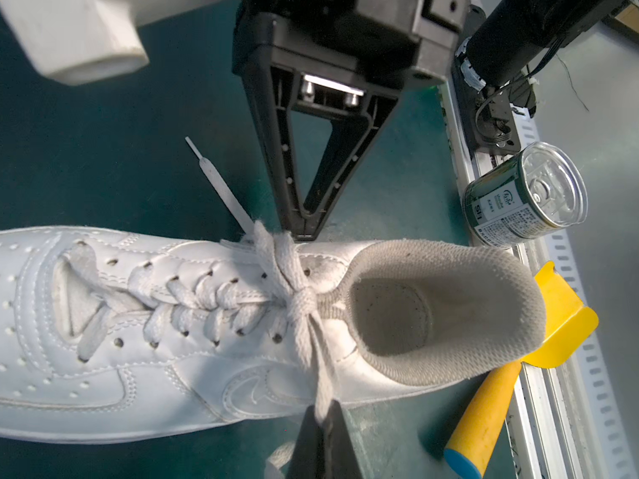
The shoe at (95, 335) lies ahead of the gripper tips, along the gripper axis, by 2.2 cm.
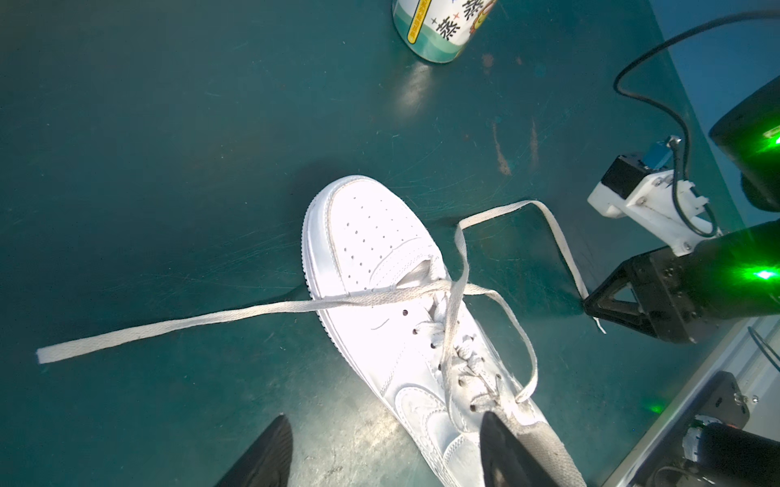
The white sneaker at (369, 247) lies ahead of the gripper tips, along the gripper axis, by 10.4 cm.
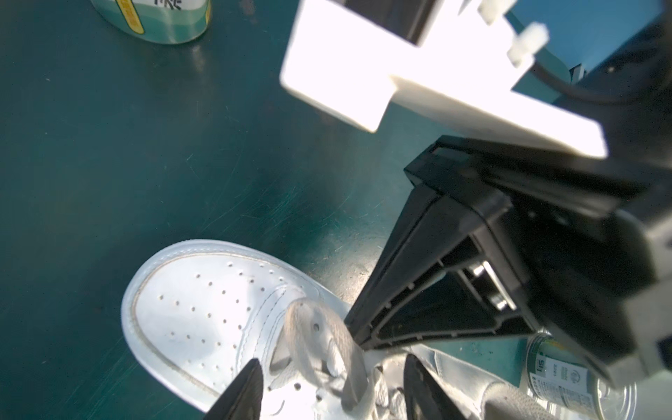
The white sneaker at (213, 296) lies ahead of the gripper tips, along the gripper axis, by 3.4 cm.
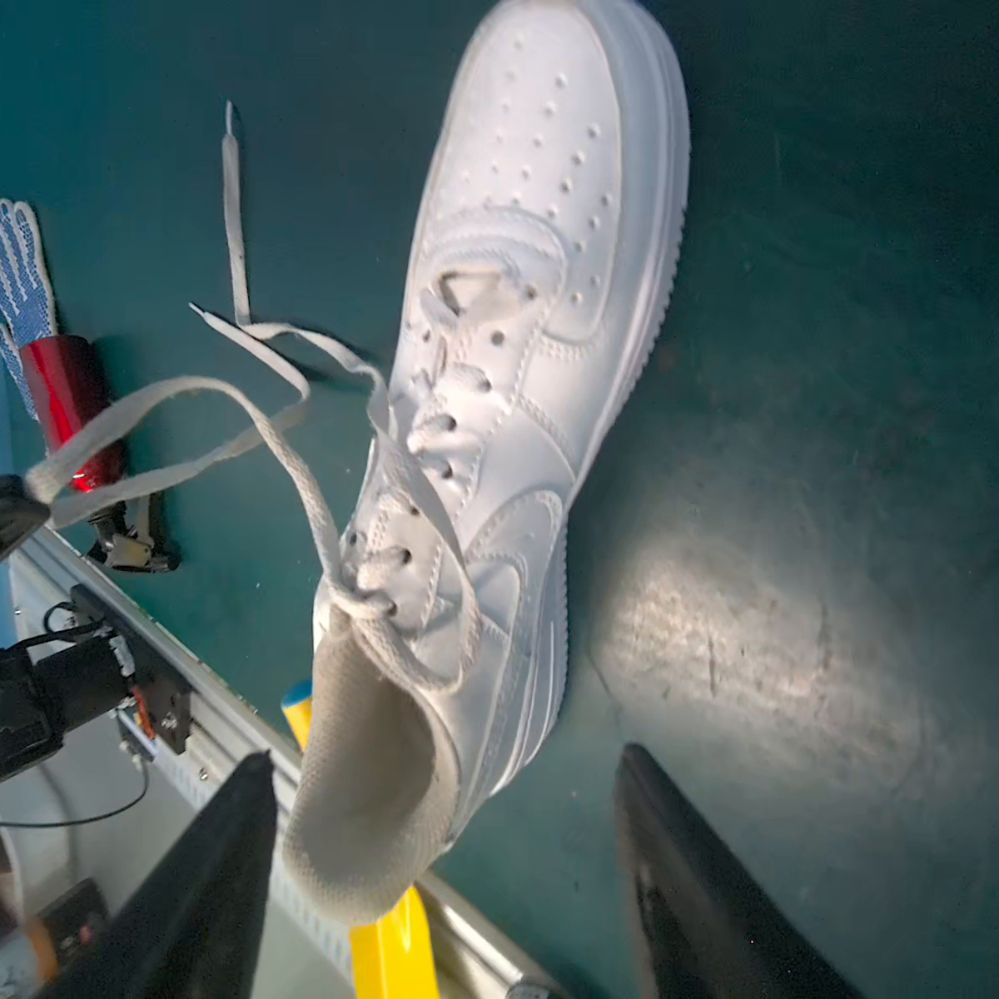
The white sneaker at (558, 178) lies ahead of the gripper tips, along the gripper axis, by 10.5 cm.
